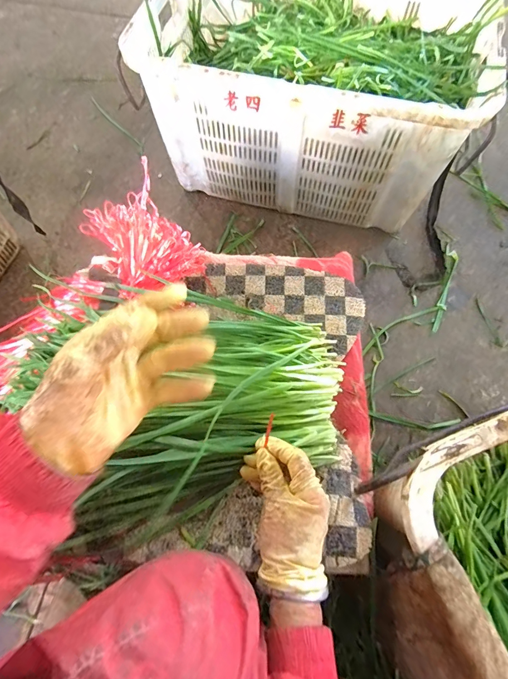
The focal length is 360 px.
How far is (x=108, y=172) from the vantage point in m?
1.00

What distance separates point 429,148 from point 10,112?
1.21 metres

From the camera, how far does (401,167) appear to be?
685mm

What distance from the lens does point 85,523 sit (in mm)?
409

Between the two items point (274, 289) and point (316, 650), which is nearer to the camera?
point (316, 650)

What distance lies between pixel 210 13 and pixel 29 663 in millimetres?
1197

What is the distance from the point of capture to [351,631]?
523mm

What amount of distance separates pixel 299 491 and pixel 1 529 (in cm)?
22.3

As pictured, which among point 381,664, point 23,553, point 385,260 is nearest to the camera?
point 23,553

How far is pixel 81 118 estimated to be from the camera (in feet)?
3.47

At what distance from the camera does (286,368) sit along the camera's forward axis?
1.319ft

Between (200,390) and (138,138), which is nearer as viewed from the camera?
(200,390)

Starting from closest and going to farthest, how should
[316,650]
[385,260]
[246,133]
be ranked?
[316,650] → [246,133] → [385,260]

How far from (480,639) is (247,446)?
0.25 metres

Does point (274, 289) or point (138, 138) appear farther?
point (138, 138)

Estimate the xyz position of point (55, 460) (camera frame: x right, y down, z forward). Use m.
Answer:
(-0.122, 0.073, 0.229)

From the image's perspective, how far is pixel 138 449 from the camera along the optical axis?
0.40 meters

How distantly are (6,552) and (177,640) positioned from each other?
0.11 meters

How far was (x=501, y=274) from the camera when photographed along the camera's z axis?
0.85m

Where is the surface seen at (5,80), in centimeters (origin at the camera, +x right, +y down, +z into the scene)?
(-79.6, -83.0, 110.8)

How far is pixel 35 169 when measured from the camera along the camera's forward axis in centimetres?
98.2

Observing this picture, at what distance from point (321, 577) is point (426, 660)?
0.19 m

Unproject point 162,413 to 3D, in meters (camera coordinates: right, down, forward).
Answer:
(-0.098, 0.078, 0.396)
